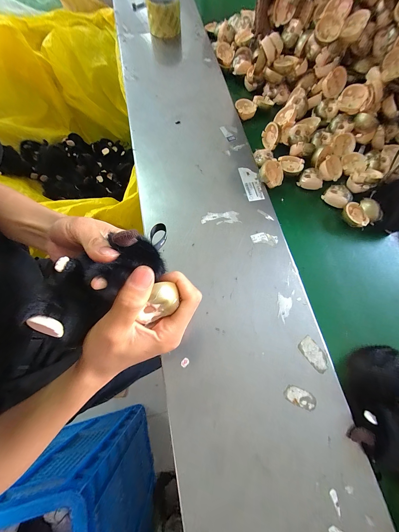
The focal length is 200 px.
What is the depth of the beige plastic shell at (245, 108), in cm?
46.6
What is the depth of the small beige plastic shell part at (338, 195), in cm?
40.2
